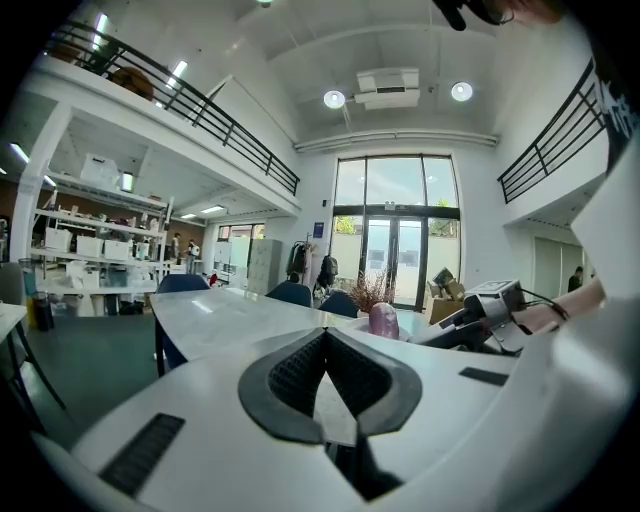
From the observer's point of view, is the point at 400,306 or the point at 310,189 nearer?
the point at 400,306

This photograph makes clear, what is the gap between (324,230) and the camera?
4148mm

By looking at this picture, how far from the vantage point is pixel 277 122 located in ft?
11.000

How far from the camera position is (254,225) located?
541.6 centimetres

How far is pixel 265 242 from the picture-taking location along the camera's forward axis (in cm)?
432.8

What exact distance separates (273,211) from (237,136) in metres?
2.581

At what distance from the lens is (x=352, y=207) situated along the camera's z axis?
4120 millimetres

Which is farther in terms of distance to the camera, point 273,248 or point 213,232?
point 213,232

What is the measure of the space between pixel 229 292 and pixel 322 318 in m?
0.695

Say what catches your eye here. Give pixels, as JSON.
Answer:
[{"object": "eggplant", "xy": [382, 321]}]

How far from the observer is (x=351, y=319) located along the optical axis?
2.452ft

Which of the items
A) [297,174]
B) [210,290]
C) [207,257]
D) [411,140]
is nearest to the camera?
[210,290]

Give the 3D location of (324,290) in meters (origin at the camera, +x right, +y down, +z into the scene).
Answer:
(0.057, 0.848, 3.560)

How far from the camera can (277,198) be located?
3.602m

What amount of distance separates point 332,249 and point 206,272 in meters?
5.634

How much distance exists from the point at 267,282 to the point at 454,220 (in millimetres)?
5368

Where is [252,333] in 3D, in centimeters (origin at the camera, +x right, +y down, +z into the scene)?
(-25.1, 28.4, 48.3)

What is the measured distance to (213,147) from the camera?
6.072ft
